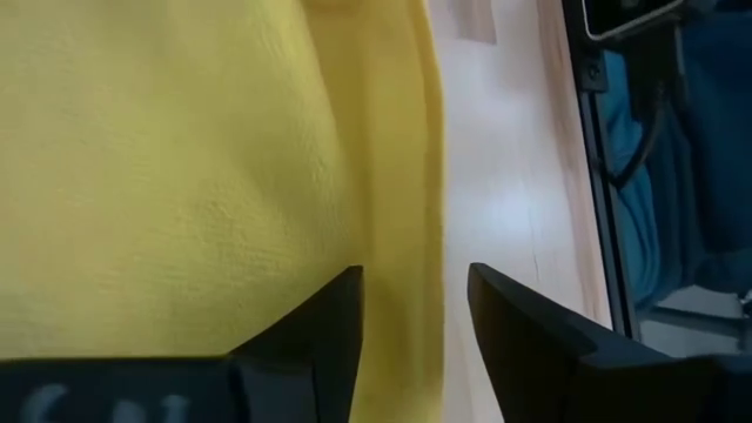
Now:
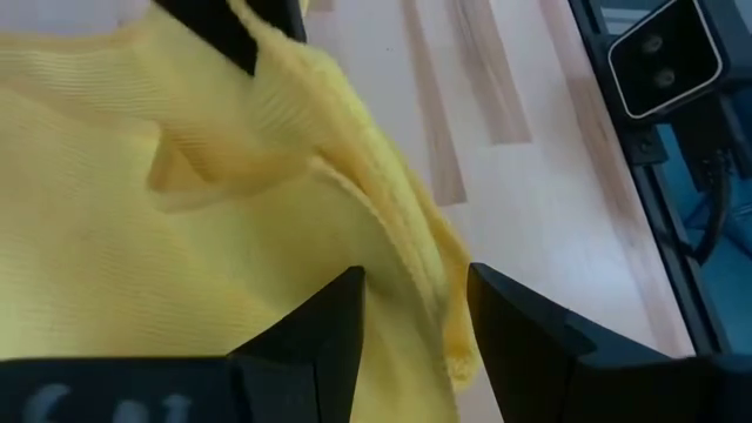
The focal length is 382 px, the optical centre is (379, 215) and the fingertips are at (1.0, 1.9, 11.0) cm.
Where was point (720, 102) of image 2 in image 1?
[674, 30]
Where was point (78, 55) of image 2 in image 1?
out of view
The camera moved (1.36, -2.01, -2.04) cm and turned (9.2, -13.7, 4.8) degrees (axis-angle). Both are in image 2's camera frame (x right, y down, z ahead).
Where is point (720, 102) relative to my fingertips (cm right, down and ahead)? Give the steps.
In image 1: (674, 30)
Lens distortion: small
With the camera's turn undone = (674, 30) rotated by (-9.2, 13.7, -4.8) degrees = (803, 35)
Shift in x = 803 − 720 = 83 px
Pixels from centre = 803 − 379 = 424 px
Depth = (focal length × move right − pixels from centre × move ahead) / shift = (382 × 1.36 − 424 × (-2.04)) / 83 = (519.52 − (-864.96)) / 83 = 1384.48 / 83 = 16.7 cm
Right of the camera ≈ 15.2 cm
Down from the camera ≈ -5.0 cm
From the fingertips = (right, down, depth) − fingertips = (15.2, -5.0, 16.7) − (1.0, 1.9, 11.0) = (14.2, -6.9, 5.7) cm
Between the fingers? no
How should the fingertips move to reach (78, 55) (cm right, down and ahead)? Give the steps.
In image 1: out of view, so can't triangulate
Estimated depth ≈ 13.7 cm
Right of the camera ≈ -11.0 cm
Down from the camera ≈ -5.8 cm
From the fingertips = (right, down, depth) − fingertips = (-11.0, -5.8, 13.7) − (1.0, 1.9, 11.0) = (-12.0, -7.7, 2.7) cm
Between the fingers? no
